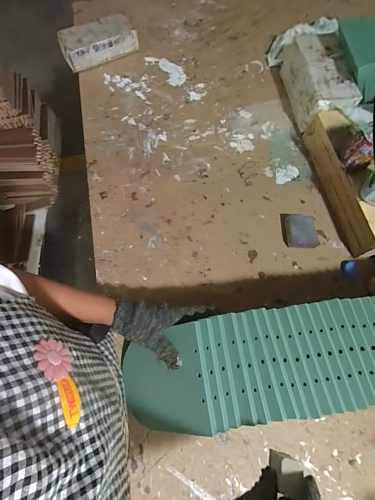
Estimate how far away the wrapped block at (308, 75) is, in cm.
66.4
